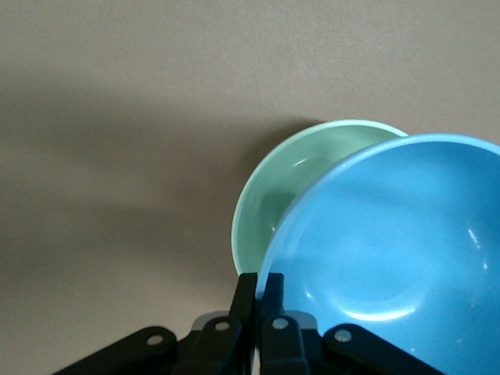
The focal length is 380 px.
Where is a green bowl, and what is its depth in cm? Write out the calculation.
Pixel: (292, 167)
Opposite edges: (231, 241), (363, 120)
Size in the image = √((363 - 231)² + (241 - 120)²) = 179 px
True size ≈ 10.7 cm
Distance = focal length × true size / size in the image = 380 × 10.7 / 179 = 22.7 cm
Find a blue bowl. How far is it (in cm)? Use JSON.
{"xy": [433, 242], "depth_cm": 17.1}
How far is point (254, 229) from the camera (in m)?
0.24
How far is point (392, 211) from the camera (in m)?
0.17
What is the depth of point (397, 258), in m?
0.17
